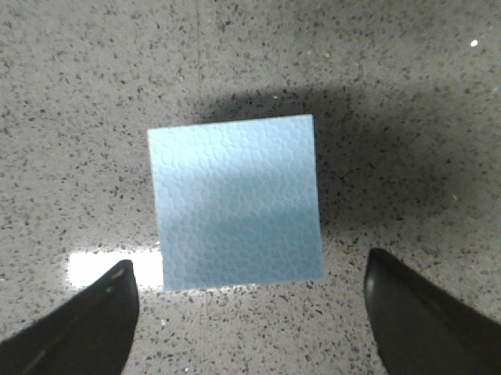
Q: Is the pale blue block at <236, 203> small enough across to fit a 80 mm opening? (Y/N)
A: Y
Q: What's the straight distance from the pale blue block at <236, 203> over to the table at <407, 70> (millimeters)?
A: 117 mm
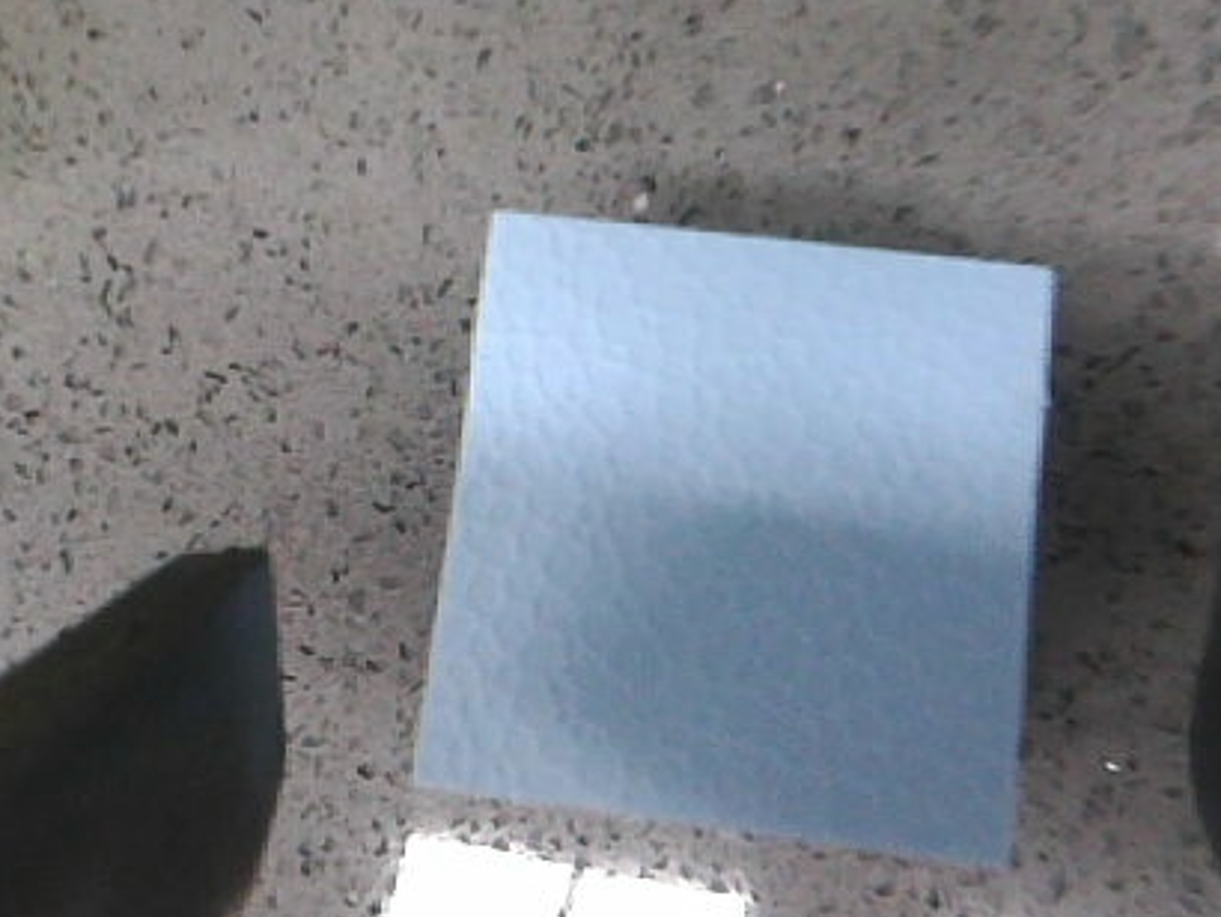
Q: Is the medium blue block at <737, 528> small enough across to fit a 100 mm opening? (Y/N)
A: Y
